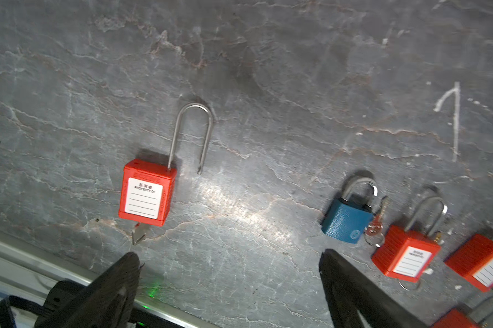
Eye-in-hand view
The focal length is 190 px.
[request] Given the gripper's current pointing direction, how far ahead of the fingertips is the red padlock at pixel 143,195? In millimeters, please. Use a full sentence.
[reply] The remaining forward travel before the fingers are even with the red padlock at pixel 143,195 is 65 mm.
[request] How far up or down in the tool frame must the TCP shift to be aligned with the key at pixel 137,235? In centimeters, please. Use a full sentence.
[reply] The gripper's vertical error to the key at pixel 137,235, expressed in its own frame, is 4.9 cm down.
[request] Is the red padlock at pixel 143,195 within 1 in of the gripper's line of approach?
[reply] No.
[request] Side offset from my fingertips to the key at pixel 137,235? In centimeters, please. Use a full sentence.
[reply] The side-to-side move that centers the gripper on the key at pixel 137,235 is 8.2 cm left.
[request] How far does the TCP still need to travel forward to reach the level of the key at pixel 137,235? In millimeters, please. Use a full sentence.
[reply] The gripper's remaining advance to be level with the key at pixel 137,235 is 62 mm.
